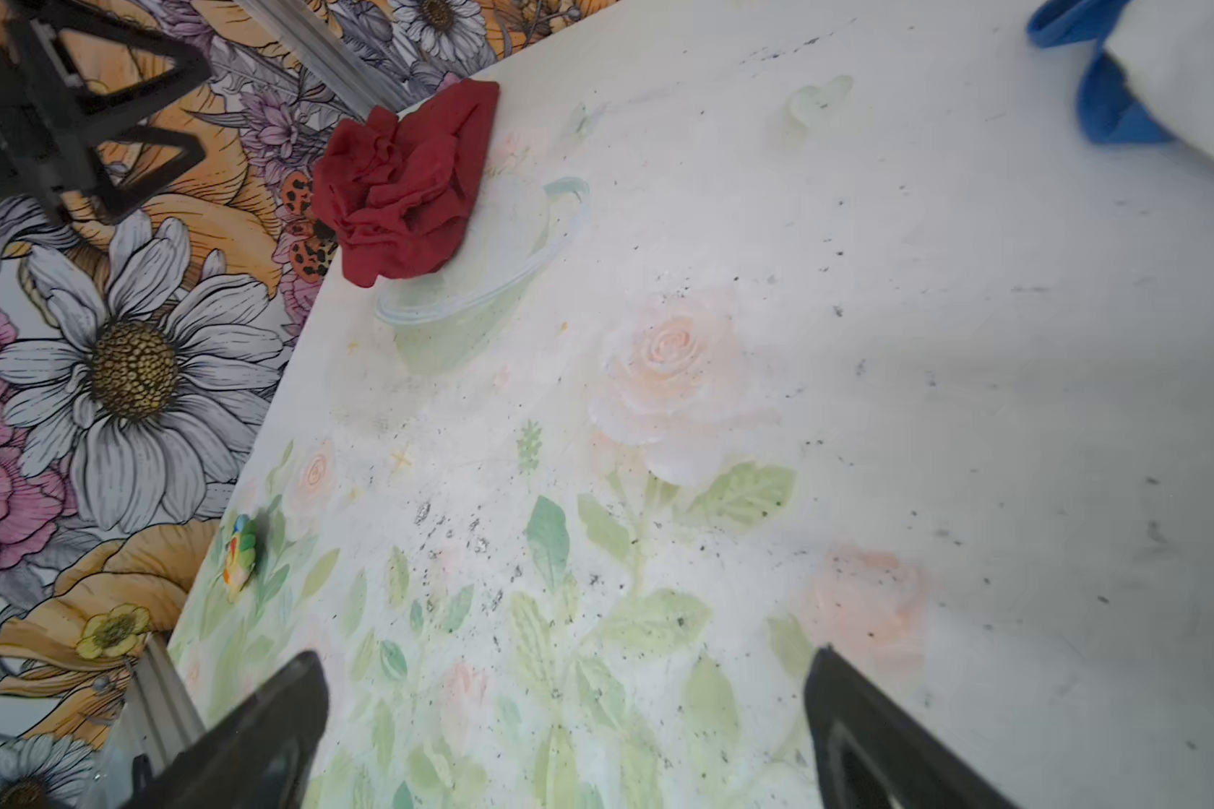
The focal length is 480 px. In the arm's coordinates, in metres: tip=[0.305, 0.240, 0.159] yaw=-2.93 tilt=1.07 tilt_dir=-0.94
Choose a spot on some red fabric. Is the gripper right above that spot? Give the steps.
Red fabric: at (401, 183)
Spot straight below the gripper: (774, 663)
Error right in the picture ~ -0.240 m
Error up in the picture ~ 0.367 m
Picture right, in the arm's axes = (cos(yaw), sin(yaw)) = (cos(-2.93), sin(-2.93)) = (-0.978, -0.210)
Picture up, in the arm's axes = (-sin(yaw), cos(yaw)) = (0.210, -0.978)
Move = error right * picture right + error up * picture up = -0.240 * (-0.978, -0.210) + 0.367 * (0.210, -0.978) = (0.312, -0.309) m
Goal = tip + move = (0.305, 0.240) + (0.312, -0.309) = (0.617, -0.069) m
Length of the move = sqrt(0.312**2 + (-0.309)**2) = 0.439 m
Lined up (within 0.02 m)? 0.439 >= 0.02, so no
